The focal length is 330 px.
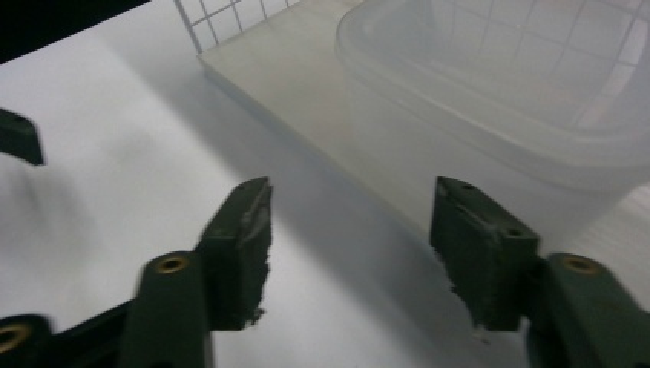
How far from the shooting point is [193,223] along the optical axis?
18.7 centimetres

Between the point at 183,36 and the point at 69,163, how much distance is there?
158 millimetres

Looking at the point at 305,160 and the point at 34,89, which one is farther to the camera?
the point at 34,89

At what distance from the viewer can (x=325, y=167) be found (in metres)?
0.198

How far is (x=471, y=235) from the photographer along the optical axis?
0.080 meters

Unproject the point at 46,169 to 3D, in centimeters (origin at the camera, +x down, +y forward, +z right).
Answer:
(-1.1, 22.7, -19.0)

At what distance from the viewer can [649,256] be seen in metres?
0.130

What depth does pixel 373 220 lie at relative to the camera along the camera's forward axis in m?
0.173

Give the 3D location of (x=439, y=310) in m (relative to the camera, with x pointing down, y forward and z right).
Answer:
(0.054, 0.143, 0.050)

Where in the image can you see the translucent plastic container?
(491, 98)

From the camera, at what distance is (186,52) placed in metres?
0.294

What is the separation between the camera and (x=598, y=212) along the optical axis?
0.142 metres

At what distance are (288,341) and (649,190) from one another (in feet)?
0.561

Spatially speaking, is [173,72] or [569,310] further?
[173,72]

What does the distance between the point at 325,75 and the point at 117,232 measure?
0.160 m

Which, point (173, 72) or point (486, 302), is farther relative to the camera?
point (173, 72)

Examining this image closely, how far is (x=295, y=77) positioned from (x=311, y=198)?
0.091 meters

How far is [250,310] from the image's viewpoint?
80mm
